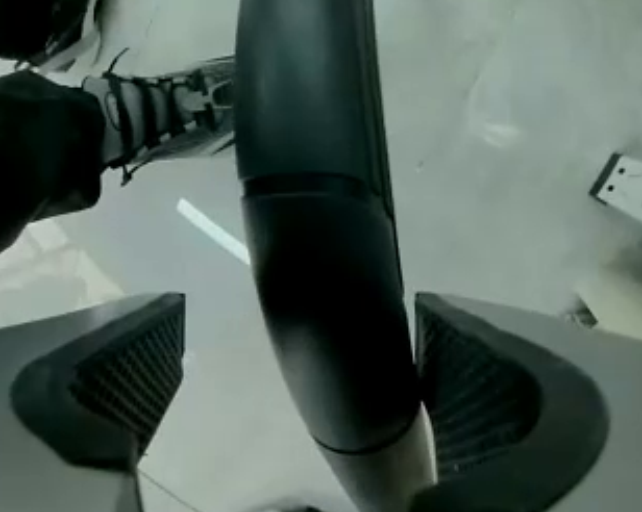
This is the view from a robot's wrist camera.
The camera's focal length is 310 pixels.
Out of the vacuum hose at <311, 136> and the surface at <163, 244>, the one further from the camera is the surface at <163, 244>.
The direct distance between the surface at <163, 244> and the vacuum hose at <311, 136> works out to 46.0 centimeters.
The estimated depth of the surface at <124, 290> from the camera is 54.5 centimeters.
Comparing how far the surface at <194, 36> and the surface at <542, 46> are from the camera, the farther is the surface at <194, 36>.
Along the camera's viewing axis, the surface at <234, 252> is 43.0 centimeters out.
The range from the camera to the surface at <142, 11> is 30.4 centimeters.
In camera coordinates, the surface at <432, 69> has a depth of 27.2 centimeters.
